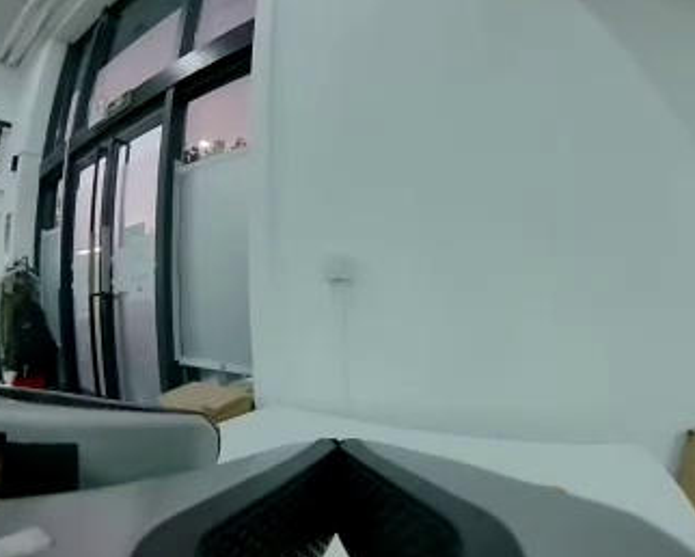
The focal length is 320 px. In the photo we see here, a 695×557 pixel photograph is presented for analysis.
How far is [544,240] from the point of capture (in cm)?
78.5

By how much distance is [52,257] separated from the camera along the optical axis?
252.1cm

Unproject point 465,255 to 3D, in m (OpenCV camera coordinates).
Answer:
(0.326, -0.064, 0.873)

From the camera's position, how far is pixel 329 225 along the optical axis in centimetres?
104.4

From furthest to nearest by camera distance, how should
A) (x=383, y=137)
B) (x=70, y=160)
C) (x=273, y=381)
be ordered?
(x=70, y=160) → (x=273, y=381) → (x=383, y=137)

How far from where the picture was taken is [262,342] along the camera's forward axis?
1116 mm

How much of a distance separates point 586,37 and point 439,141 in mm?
570

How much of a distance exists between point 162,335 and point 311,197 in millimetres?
1304

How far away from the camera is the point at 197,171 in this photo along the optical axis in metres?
1.75

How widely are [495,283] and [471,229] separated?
6.38 inches

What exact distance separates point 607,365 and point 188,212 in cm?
202.3

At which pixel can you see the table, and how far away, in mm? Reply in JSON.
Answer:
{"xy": [568, 465], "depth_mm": 554}

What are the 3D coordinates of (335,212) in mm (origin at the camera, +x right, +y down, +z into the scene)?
(-38, -212, 1034)

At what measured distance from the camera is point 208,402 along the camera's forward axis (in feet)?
3.24

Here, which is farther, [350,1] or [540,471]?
[350,1]

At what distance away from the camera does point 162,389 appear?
1.73 metres

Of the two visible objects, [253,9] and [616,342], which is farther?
[253,9]

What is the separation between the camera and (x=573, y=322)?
0.75 meters
